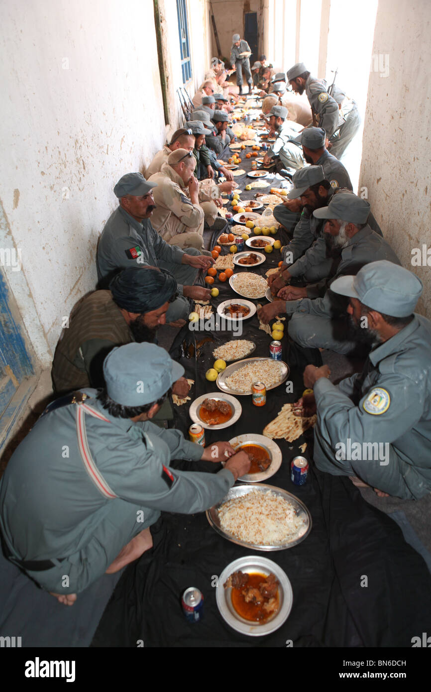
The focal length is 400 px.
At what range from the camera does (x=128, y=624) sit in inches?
86.0

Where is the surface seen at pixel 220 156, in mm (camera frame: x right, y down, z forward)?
(119, -4786, 9969)

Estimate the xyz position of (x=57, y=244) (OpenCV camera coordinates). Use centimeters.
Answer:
(-134, -86, 335)

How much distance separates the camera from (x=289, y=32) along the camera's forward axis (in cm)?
1492

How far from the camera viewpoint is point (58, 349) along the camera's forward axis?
293 cm

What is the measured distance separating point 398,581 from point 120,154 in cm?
551

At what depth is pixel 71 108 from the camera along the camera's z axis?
3.69 meters

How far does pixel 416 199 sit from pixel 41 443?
3.86 meters

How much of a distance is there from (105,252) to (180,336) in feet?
3.86

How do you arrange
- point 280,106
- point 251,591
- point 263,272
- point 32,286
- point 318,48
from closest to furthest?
point 251,591 < point 32,286 < point 263,272 < point 280,106 < point 318,48

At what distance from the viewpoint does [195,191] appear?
6.32 metres

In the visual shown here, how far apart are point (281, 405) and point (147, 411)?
5.54 ft

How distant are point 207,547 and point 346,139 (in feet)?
25.7

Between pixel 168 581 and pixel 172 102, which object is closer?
pixel 168 581

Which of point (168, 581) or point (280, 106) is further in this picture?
point (280, 106)

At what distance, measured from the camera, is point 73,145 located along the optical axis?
3719mm

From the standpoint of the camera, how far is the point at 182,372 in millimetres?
2188

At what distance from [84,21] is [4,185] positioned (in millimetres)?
2749

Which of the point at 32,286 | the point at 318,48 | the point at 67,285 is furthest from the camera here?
the point at 318,48

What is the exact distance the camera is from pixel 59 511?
1846mm

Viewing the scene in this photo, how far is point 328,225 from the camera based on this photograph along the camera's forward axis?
3.96 m

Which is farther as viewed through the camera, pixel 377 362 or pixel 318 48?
pixel 318 48

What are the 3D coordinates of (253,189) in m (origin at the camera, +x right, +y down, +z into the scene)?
(0.77, -3.20, 8.12)
